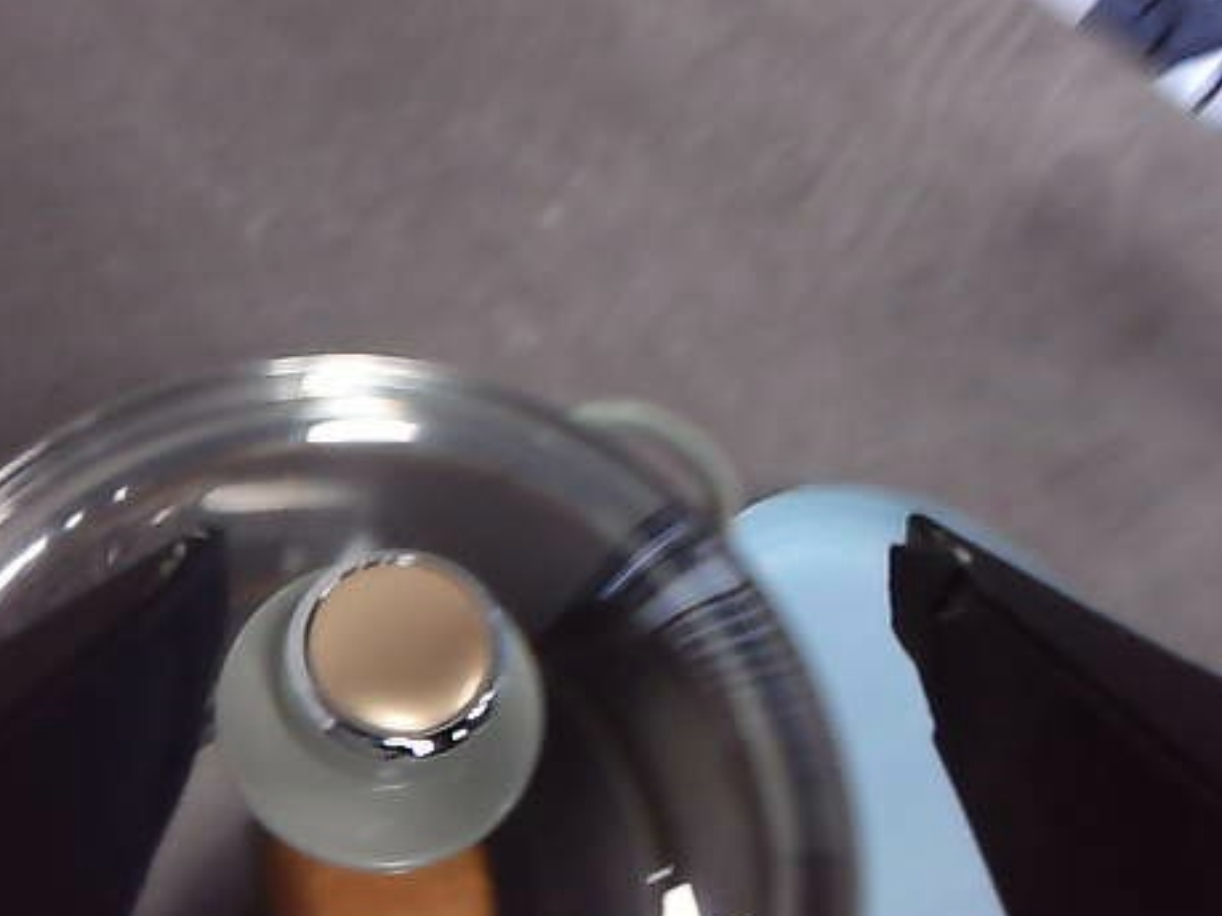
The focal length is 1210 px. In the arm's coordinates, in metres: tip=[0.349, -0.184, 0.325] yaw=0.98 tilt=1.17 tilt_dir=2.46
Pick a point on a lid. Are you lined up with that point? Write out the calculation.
Lid: at (677, 821)
Going straight down, the gripper lands: below the image
Offset right in the image ≈ 0.079 m
Offset up in the image ≈ 0.072 m
Image right, in the arm's axes = (cos(yaw), sin(yaw)) = (cos(0.98), sin(0.98)) = (0.557, 0.830)
Image up, in the arm's axes = (-sin(yaw), cos(yaw)) = (-0.830, 0.557)
Move = offset right · image right + offset up · image up = 0.079 · (0.557, 0.830) + 0.072 · (-0.830, 0.557) = (-0.016, 0.106) m
Goal = tip + move = (0.349, -0.184) + (-0.016, 0.106) = (0.333, -0.078) m
Length of the move = √((-0.016)² + 0.106²) = 0.107 m
Lined up (within 0.02 m)? 0.107 ≥ 0.02, so no
